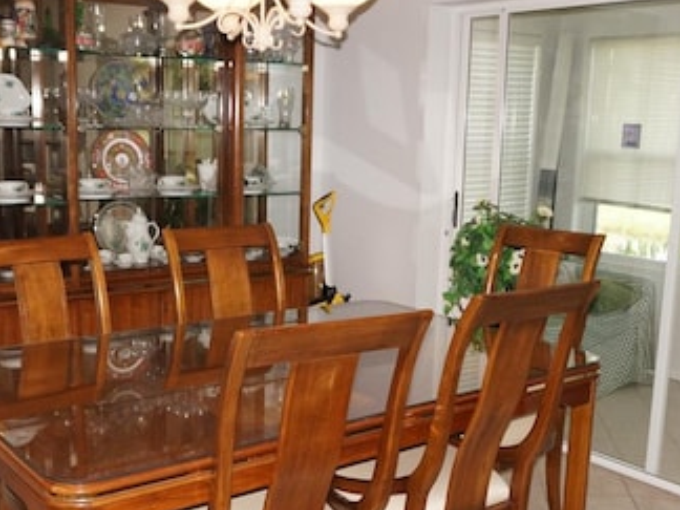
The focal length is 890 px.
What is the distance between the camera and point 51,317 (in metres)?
2.74

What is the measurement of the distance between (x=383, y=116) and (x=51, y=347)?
2.48 metres

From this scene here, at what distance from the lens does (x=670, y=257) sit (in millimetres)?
3615

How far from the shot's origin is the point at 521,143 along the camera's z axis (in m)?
4.24

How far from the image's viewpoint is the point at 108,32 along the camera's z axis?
151 inches

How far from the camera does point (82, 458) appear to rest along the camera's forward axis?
1.78 meters

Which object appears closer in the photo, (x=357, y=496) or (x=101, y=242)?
(x=357, y=496)

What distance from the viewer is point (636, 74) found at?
3.72 m

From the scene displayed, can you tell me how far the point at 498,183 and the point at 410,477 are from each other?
242 centimetres

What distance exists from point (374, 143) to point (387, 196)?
0.28 m

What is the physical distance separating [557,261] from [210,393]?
1449 mm

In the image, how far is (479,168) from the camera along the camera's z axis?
4.39 metres

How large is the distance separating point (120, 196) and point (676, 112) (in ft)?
7.74

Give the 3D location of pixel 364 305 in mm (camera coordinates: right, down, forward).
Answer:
(96, 206, 3613)

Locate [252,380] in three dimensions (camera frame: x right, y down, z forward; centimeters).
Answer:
(-23, 33, 228)

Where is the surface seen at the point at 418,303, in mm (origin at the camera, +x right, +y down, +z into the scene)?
(400, 249, 4557)

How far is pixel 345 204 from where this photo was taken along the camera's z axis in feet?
16.0

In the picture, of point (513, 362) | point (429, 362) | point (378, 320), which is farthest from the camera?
point (429, 362)

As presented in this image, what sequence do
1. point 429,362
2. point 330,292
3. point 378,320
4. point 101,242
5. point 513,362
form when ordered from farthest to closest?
point 330,292 → point 101,242 → point 429,362 → point 513,362 → point 378,320

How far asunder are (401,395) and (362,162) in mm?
2954

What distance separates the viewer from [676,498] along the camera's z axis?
3.57 m

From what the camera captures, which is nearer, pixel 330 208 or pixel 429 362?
pixel 429 362

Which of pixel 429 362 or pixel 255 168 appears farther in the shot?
pixel 255 168
